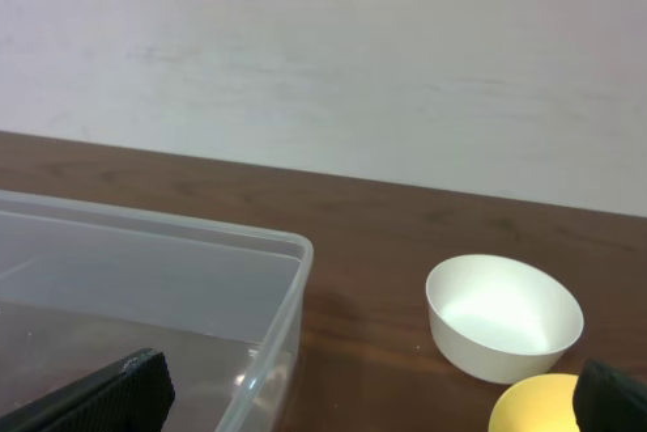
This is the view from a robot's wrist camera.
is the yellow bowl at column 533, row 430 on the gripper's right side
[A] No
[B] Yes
[B] Yes

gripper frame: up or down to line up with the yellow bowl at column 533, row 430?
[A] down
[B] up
[A] down

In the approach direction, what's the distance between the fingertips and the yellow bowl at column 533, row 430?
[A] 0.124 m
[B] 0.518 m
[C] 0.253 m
[A] 0.124 m

